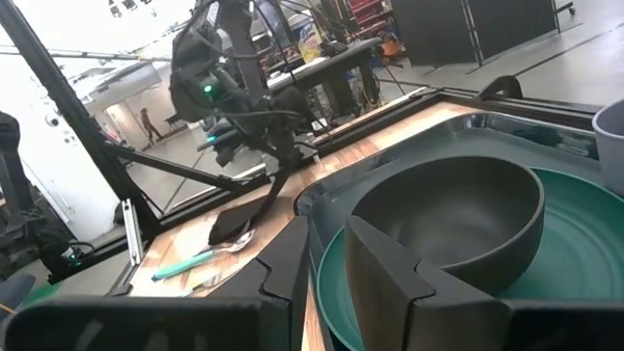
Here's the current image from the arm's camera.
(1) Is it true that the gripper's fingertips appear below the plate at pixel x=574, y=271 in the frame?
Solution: No.
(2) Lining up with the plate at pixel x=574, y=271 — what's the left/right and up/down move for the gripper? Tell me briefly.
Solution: Shift 200mm to the right and 103mm down.
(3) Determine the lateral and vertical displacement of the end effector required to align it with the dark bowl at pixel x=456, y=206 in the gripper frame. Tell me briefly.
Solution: You'd move 147mm to the right and 91mm down.
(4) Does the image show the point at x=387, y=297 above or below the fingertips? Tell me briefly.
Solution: The point at x=387, y=297 appears below the fingertips in the image.
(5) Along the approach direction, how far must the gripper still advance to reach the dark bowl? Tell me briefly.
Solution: Approx. 196mm.
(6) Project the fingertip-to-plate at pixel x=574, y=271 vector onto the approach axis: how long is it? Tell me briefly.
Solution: That'd be 113mm.
